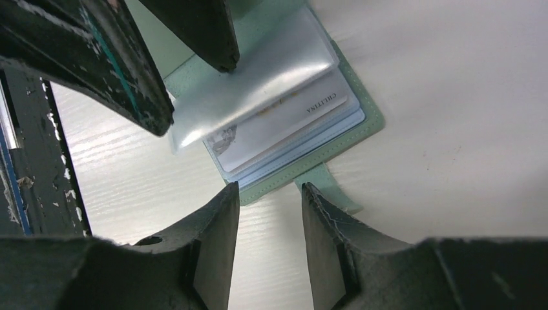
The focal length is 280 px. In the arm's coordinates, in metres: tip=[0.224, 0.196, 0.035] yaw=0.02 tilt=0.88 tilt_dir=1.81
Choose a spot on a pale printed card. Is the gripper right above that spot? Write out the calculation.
Pale printed card: at (284, 126)
Spot straight below the gripper: (281, 181)
Error right in the picture ≈ 0.002 m
Error up in the picture ≈ 0.034 m
Picture right, in the arm's axes = (cos(yaw), sin(yaw)) = (cos(0.02), sin(0.02)) = (1.000, 0.020)
Picture up, in the arm's axes = (-sin(yaw), cos(yaw)) = (-0.020, 1.000)
Move = error right · picture right + error up · picture up = 0.002 · (1.000, 0.020) + 0.034 · (-0.020, 1.000) = (0.001, 0.034) m
New position = tip + move = (0.224, 0.196) + (0.001, 0.034) = (0.225, 0.230) m
Length of the move = √(0.001² + 0.034²) = 0.034 m
Lined up (within 0.02 m)? 0.034 ≥ 0.02, so no
